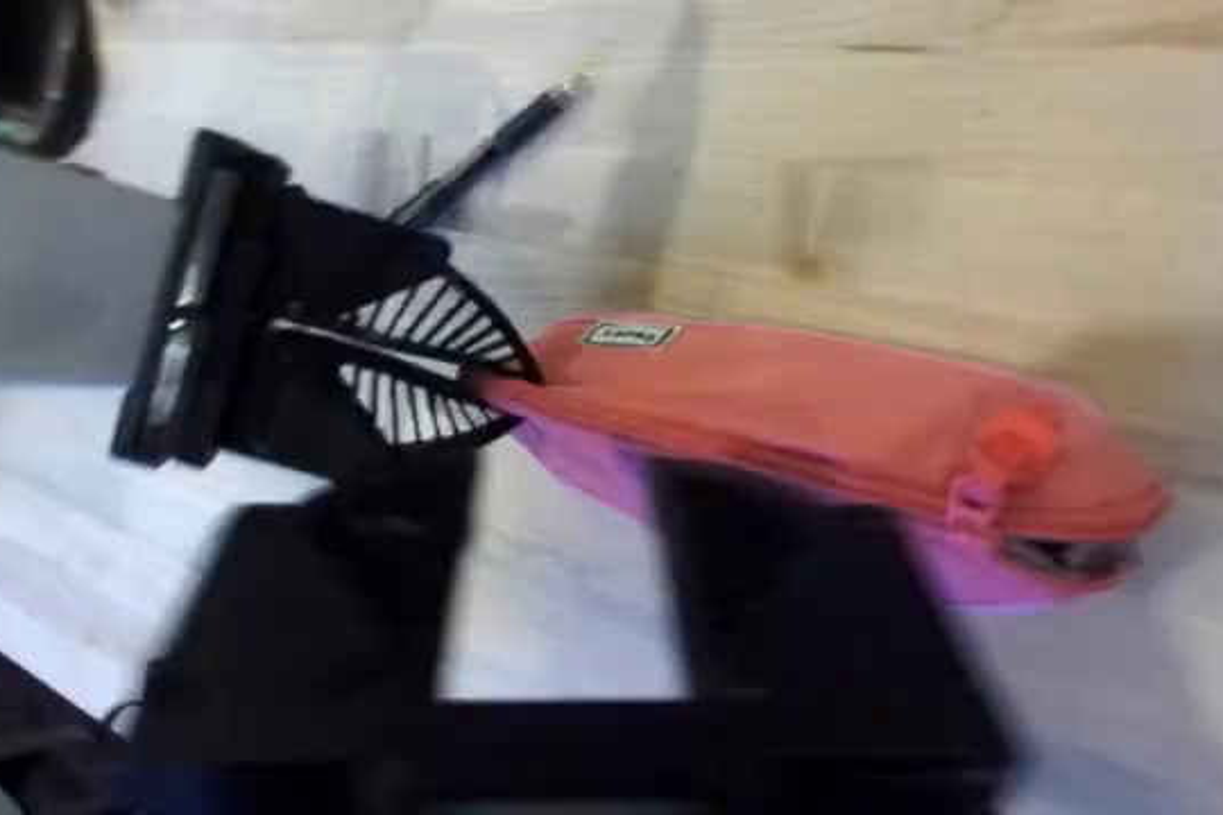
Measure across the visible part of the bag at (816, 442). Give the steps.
Physical span: about 18.6 cm
Edge pixels: (545, 370), (1145, 531)
Span in pixels = sqrt((1145 - 545)^2 + (531 - 370)^2) = 621 px
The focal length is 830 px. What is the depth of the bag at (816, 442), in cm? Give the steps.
Depth = focal length * physical span / span in pixels = 830 * 18.6 / 621 = 24.9 cm
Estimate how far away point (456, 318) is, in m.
0.29
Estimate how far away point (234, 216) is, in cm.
23.8
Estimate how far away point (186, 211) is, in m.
0.23
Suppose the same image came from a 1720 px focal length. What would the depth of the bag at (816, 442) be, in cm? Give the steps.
Depth = focal length * physical span / span in pixels = 1720 * 18.6 / 621 = 51.5 cm
